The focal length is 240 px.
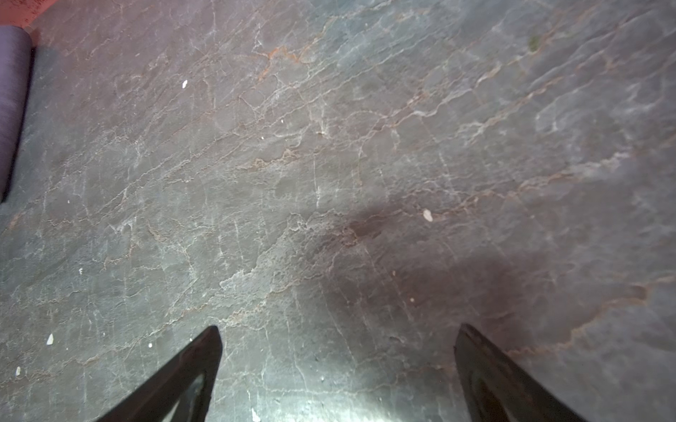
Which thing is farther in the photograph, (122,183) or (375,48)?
(122,183)

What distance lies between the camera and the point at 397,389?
0.11 metres

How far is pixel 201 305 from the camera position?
6.28 inches

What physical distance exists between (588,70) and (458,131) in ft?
0.19

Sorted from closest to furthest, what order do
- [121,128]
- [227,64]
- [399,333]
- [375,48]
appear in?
[399,333] → [375,48] → [227,64] → [121,128]

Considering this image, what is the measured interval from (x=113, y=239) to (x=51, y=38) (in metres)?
0.38

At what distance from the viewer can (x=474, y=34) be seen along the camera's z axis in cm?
13.2

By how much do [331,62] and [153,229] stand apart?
183mm

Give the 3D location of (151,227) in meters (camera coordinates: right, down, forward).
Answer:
(-0.150, 0.012, 0.191)

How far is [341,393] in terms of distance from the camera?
0.397ft

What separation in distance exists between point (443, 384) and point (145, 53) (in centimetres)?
36.7

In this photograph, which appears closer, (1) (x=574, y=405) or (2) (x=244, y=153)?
(1) (x=574, y=405)

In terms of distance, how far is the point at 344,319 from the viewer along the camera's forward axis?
12.7cm

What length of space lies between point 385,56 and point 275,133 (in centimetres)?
8.6

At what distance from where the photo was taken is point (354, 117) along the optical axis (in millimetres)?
148

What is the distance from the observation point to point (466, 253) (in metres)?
0.11

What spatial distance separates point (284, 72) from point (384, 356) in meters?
0.18

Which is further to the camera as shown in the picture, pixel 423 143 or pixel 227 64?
pixel 227 64

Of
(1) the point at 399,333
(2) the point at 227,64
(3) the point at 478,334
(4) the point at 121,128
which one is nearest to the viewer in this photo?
(3) the point at 478,334

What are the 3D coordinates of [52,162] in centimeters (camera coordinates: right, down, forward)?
(-33.1, -5.3, 27.0)

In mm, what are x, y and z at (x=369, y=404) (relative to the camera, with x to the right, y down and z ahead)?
(15, 86, 116)

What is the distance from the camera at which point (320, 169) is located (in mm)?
149

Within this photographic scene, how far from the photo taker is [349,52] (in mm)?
159
